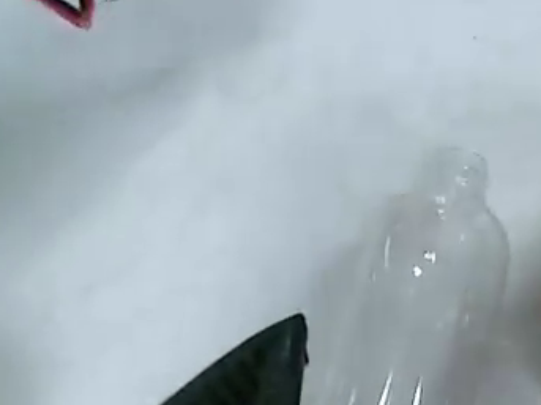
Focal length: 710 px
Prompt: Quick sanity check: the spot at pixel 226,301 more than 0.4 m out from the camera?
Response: No.

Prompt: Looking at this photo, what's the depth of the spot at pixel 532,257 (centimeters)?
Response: Close to 22.3 cm.

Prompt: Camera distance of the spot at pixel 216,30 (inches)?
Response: Around 13.7 in.

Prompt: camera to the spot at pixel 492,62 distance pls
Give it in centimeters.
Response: Somewhere near 28.1 cm.

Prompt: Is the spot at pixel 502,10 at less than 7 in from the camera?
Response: No.

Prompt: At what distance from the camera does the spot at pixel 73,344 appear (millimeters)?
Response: I'd estimate 266 mm.

